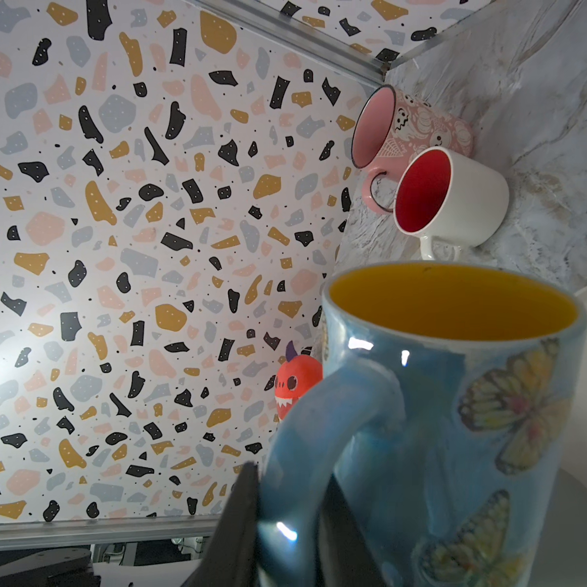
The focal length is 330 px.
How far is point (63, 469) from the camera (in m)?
0.712
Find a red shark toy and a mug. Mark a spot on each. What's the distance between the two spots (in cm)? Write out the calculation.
Red shark toy: pixel (301, 372), depth ~ 57.3 cm
Mug: pixel (398, 127), depth ~ 34.9 cm
Offset across the image ~ 30.7 cm
Depth offset = 57.3 - 34.9 = 22.4 cm
Distance = sqrt(offset across the image**2 + depth offset**2) = sqrt(30.7**2 + 22.4**2) = 38.0 cm
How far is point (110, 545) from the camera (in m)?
0.818
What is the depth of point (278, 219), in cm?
69.2
